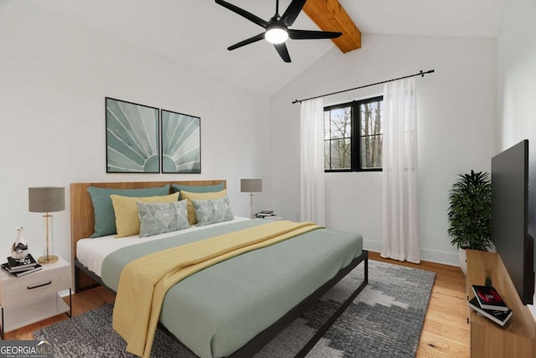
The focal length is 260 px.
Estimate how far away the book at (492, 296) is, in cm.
141.1
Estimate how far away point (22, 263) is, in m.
1.949
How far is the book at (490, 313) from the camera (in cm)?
128.7
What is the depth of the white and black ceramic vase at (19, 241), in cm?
202.5
